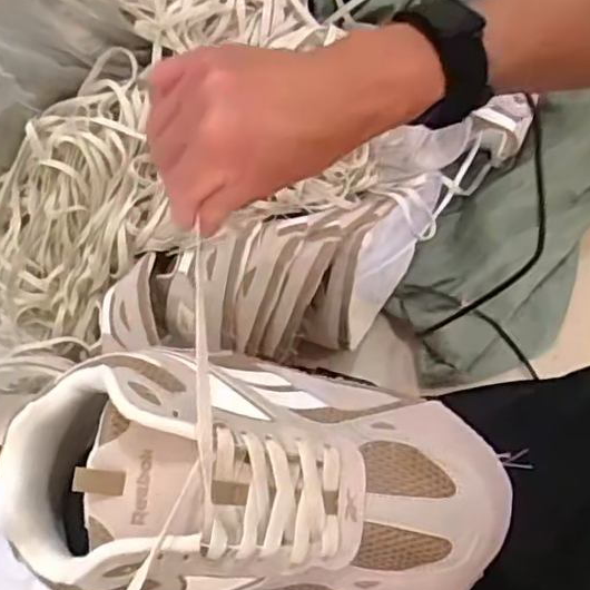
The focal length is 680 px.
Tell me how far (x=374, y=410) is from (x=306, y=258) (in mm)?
305

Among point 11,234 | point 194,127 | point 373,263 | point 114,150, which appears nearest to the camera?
point 194,127

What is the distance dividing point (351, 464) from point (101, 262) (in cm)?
40.9

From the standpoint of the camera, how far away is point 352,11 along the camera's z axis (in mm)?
879

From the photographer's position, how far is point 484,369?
2.498 ft

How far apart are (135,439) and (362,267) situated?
0.522 m

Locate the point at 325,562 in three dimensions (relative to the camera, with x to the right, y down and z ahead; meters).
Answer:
(0.014, 0.124, 0.311)

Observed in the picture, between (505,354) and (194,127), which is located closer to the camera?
(194,127)

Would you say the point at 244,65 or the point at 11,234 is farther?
the point at 11,234

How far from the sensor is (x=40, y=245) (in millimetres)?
703

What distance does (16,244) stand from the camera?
71.1 centimetres

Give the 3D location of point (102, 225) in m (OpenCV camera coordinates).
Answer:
(-0.185, -0.067, 0.650)

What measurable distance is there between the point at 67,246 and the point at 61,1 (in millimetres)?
231

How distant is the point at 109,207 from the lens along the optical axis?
650mm

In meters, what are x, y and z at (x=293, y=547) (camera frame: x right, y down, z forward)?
(-0.001, 0.116, 0.307)

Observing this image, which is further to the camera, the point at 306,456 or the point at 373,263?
the point at 373,263

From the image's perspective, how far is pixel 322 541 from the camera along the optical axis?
311mm

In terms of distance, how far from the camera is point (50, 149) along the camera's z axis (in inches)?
25.80

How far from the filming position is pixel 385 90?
1.013ft

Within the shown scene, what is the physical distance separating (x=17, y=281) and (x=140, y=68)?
253 millimetres

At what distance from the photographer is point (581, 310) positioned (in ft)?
2.653

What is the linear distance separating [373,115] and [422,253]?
524mm

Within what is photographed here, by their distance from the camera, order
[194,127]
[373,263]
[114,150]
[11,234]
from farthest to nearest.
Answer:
[373,263] → [11,234] → [114,150] → [194,127]
